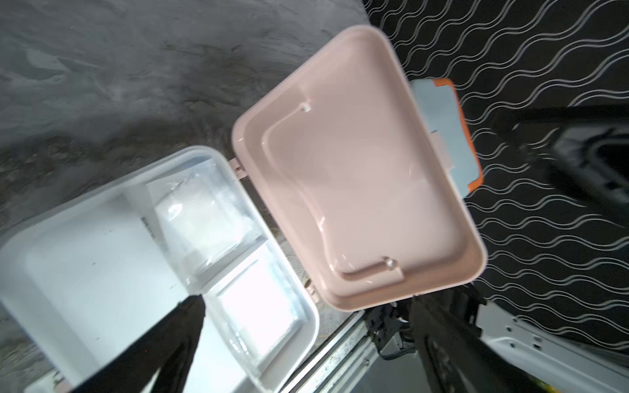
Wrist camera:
Query: From the camera, how far is pixel (392, 118)? In centimeters, please. Round it.
Result: 18
Query: From the camera, how far is pixel (509, 192)? In centimeters, please. Round it.
Result: 50
Query: From the camera, how far is pixel (55, 123)? In centimeters, please. Round it.
Result: 25
Query: From the camera, how far is pixel (393, 319)? In centimeters, please. Round it.
Result: 44
